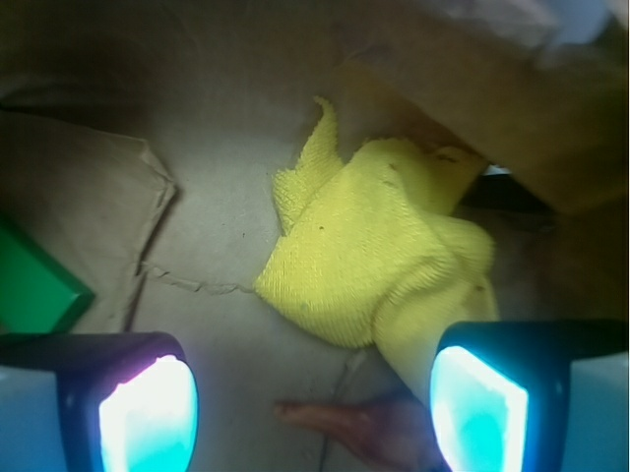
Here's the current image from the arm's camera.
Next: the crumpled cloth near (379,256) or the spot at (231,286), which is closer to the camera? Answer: The crumpled cloth near (379,256), it seems.
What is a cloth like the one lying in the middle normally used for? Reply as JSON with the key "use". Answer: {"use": "wiping and cleaning surfaces"}
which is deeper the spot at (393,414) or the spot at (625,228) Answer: That's the spot at (393,414).
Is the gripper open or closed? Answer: The gripper is open.
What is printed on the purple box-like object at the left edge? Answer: That object is green, not purple.
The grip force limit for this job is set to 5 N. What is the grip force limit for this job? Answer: The grip force limit is 5 N.
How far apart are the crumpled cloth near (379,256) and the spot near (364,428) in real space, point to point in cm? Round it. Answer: It comes to 8 cm.
